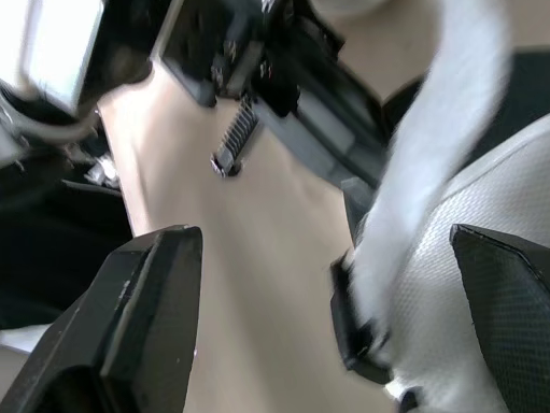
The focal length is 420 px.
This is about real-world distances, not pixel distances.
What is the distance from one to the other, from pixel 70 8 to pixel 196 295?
7.1 cm

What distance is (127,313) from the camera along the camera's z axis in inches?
2.42

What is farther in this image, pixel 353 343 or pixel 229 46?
pixel 229 46

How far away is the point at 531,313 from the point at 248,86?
0.349 ft

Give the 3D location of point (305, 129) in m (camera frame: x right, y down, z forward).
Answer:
(0.010, -0.024, 0.131)

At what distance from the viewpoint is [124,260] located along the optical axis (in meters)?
0.07

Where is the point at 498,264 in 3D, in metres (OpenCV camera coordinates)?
(0.043, 0.011, 0.078)

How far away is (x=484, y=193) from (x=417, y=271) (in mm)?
25

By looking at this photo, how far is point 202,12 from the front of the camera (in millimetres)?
128

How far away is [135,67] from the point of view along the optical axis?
13.0 centimetres

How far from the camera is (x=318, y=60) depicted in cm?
13.3

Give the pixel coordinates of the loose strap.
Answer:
(448, 130)

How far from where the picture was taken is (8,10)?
0.10 metres

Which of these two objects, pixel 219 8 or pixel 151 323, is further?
pixel 219 8

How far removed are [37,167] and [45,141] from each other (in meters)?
0.02

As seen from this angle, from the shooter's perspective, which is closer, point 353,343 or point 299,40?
point 353,343

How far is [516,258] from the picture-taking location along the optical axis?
7.3cm

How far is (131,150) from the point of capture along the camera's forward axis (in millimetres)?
364
